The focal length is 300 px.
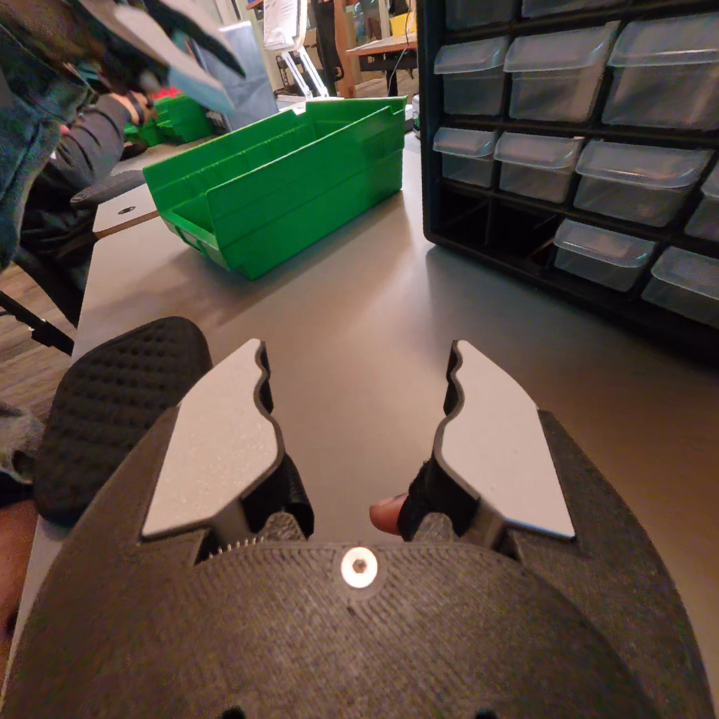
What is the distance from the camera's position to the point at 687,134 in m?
0.146

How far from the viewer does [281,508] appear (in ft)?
0.252

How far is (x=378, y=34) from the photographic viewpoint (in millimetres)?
4426

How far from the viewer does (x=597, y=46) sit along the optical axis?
0.150 metres

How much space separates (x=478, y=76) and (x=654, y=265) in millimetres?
169

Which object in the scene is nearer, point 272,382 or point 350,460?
point 350,460

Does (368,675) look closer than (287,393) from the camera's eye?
Yes

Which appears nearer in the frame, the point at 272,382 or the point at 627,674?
the point at 627,674

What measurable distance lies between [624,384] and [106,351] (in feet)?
1.358

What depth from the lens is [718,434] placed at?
0.160m

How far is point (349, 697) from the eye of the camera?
1.49 inches

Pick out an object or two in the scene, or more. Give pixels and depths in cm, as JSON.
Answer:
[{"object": "black cabinet", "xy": [428, 163], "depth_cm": 26.8}, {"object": "bin", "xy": [288, 194], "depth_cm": 32.2}]

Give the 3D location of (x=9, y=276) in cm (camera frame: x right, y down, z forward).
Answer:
(-288.0, -68.0, 248.5)

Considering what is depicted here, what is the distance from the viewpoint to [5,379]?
1.573 m

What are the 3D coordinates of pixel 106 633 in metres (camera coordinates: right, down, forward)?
(-0.038, 0.041, 0.045)

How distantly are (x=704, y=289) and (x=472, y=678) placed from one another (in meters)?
0.224

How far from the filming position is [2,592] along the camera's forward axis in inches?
6.81

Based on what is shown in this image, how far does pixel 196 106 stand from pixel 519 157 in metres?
1.214
